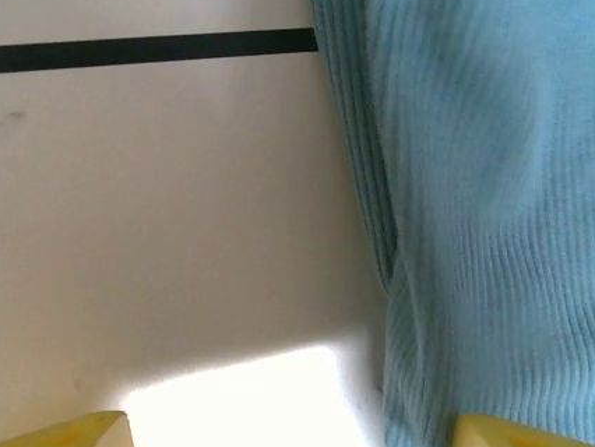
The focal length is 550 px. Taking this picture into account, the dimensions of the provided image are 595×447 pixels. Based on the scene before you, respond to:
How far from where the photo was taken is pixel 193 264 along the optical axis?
9.9cm

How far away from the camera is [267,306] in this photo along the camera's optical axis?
105 mm

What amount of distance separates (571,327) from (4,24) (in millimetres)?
124

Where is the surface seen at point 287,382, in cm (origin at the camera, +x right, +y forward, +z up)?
(-0.2, 11.0, -3.2)

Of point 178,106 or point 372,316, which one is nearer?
point 178,106

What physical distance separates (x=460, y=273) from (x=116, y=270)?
6.5cm

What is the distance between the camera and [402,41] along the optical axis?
0.10 m

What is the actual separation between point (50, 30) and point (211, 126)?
0.03 m

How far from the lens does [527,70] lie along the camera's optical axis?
0.343 feet

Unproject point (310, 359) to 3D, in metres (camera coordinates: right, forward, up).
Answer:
(0.003, 0.111, -0.027)

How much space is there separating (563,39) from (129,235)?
0.296 feet

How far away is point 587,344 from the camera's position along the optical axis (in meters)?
0.12

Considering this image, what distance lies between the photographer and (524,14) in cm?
10.2

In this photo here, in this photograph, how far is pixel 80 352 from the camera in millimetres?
95

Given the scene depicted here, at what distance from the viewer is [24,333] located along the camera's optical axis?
92mm

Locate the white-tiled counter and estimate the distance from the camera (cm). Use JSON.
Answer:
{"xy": [119, 250], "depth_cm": 9.4}
